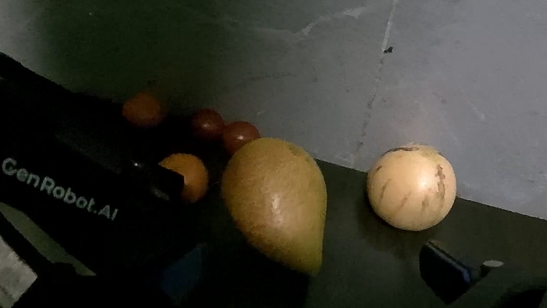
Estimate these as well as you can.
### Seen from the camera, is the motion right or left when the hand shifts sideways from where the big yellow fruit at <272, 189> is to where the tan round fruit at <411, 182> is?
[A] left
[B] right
[B] right

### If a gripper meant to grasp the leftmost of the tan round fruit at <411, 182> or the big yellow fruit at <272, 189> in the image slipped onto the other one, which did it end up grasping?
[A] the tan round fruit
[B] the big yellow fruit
[A] the tan round fruit

